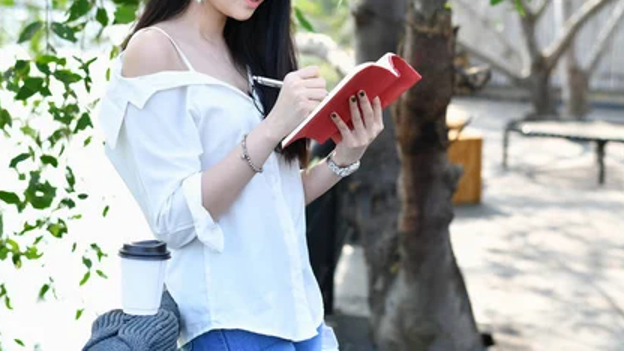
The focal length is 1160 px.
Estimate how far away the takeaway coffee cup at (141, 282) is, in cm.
196.7
